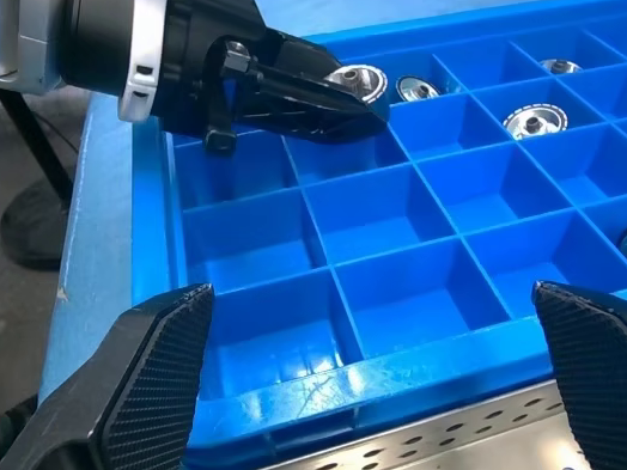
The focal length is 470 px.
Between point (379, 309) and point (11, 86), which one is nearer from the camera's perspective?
point (11, 86)

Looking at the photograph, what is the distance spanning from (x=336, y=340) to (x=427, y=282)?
0.048 metres

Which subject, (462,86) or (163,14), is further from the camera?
(462,86)

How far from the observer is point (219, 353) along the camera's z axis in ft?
0.684

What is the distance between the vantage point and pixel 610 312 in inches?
3.06

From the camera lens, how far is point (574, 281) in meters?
0.211

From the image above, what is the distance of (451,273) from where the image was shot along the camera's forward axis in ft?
0.688

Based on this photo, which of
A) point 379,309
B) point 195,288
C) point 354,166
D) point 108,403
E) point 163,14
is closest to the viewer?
point 108,403

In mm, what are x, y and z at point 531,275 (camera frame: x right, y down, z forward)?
(102, 19, 221)

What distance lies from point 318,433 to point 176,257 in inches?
3.57

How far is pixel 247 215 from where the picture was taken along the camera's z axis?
0.224m

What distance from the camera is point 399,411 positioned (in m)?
0.147

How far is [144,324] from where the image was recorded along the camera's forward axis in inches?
2.97

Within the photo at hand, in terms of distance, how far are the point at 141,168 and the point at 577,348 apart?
188 mm

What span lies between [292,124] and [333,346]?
0.099 metres

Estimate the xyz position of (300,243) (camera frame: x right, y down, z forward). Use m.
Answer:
(-0.007, 0.004, 0.240)

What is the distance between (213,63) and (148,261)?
0.081 meters

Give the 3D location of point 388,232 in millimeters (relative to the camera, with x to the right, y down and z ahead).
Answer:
(38, -2, 243)

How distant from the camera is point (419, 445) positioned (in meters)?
0.165

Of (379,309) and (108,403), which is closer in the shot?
(108,403)

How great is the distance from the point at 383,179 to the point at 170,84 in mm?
104

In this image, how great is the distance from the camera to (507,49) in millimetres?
299

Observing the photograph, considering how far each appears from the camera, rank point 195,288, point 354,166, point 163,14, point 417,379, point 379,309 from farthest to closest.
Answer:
point 354,166 > point 379,309 > point 163,14 > point 417,379 > point 195,288
